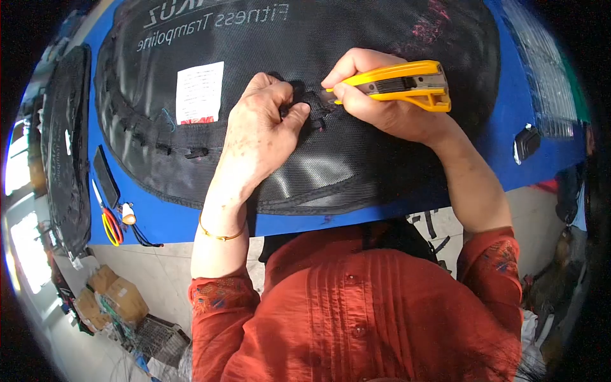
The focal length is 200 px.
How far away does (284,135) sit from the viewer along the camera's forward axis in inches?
6.99

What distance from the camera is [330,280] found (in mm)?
203

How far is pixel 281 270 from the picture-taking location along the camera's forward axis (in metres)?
0.347

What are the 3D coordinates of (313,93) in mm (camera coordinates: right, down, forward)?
(12, -130, 216)

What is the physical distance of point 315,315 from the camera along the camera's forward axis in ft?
0.571

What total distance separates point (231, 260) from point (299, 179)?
0.503ft

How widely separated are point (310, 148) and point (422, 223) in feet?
3.410

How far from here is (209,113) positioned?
228 millimetres

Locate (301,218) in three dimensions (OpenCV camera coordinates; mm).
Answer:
(-3, 28, 278)

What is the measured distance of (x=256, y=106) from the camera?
0.527 feet

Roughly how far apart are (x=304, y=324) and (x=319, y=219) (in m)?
0.145

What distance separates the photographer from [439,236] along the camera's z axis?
98.2cm

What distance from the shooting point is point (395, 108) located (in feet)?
0.482

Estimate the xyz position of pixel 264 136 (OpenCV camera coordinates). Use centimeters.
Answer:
(-3.5, -5.6, 16.7)

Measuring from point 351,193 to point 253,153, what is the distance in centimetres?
14.8

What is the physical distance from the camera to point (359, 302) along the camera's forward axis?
7.12 inches
